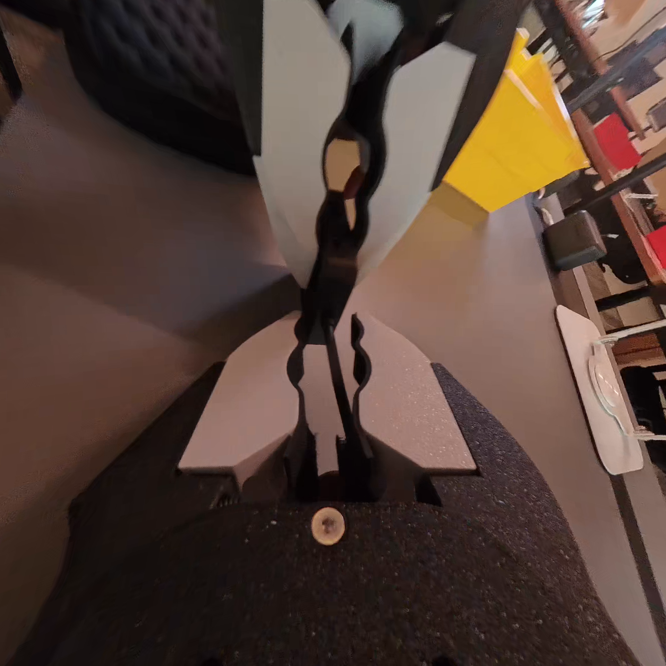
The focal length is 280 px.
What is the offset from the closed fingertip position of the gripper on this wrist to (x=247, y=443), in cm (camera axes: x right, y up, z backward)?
(-1.9, -3.5, 7.7)

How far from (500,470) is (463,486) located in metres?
0.011

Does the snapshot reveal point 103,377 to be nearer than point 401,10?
No

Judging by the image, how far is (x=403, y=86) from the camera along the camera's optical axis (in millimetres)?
91

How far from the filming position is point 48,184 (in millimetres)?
123

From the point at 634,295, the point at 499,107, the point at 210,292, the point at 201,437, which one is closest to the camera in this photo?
the point at 201,437

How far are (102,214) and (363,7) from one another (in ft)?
0.438

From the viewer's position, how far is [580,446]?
322mm

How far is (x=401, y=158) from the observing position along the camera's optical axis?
0.334 ft

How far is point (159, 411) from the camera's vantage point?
120mm

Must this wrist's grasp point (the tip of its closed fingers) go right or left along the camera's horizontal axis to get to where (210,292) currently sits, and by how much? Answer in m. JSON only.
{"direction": "left", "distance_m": 0.063}

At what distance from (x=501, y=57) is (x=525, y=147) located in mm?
261

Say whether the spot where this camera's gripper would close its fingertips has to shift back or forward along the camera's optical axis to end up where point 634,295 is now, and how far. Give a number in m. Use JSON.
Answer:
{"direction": "forward", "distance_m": 1.355}

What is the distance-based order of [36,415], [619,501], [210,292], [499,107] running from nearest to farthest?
[36,415]
[210,292]
[499,107]
[619,501]

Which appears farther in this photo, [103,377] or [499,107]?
[499,107]

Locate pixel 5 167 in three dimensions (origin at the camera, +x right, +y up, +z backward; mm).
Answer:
(-137, 69, -116)

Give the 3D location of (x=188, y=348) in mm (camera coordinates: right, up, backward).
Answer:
(-69, -7, -133)

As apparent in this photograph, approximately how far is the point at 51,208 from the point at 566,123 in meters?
0.481

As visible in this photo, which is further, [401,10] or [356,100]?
[356,100]

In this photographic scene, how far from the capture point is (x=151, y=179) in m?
0.148

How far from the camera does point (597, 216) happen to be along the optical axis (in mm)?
1456

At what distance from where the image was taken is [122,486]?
0.194 ft

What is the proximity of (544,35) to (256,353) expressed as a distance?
345.9 centimetres

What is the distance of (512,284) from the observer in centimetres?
35.3

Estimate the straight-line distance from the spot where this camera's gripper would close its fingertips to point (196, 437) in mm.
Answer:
89

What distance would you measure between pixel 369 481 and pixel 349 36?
194 millimetres

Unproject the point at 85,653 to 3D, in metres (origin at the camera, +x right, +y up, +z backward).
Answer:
(-0.033, -0.042, -0.037)
